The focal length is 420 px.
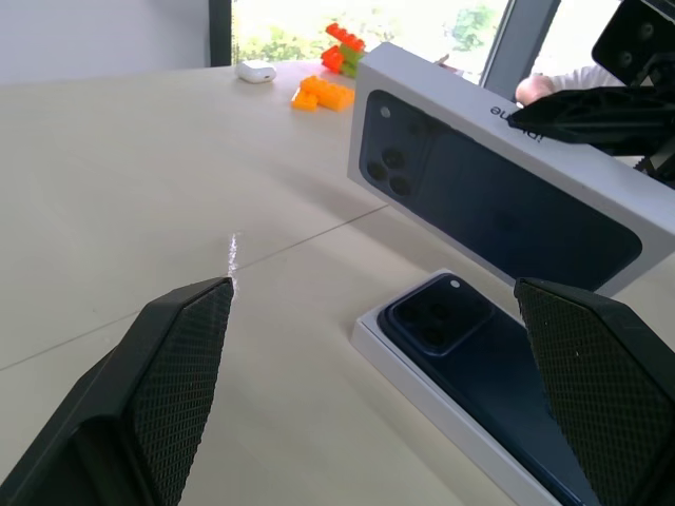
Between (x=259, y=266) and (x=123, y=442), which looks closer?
(x=123, y=442)

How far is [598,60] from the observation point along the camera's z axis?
0.231 m

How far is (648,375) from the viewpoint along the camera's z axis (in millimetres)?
60

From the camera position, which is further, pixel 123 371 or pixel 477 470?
pixel 477 470

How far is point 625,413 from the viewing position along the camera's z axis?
6.4 centimetres

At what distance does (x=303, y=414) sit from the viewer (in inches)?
8.32

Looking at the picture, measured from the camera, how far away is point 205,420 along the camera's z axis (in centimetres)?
8.2

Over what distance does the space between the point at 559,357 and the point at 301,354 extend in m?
0.173

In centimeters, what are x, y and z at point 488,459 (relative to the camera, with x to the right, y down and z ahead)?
(7.5, 10.1, 20.4)

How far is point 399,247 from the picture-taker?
1.103ft

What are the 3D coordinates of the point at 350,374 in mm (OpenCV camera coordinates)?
(7, 68, 236)

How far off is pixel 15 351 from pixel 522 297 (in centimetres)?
24.0

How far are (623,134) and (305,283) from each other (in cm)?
19.5

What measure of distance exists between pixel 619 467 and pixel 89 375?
0.084 meters

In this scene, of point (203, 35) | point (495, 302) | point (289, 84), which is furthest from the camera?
point (203, 35)

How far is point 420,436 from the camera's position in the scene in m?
0.215

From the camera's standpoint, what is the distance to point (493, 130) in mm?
189

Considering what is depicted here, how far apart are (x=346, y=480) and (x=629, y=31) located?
10.49 inches

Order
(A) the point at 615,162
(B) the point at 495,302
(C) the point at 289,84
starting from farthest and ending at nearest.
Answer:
(C) the point at 289,84
(B) the point at 495,302
(A) the point at 615,162

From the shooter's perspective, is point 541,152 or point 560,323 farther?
point 541,152

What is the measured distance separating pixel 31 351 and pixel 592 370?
249mm

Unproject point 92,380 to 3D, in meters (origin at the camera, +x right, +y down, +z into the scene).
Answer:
(-0.036, 0.018, 0.061)

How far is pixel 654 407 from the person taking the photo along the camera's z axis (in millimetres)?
59
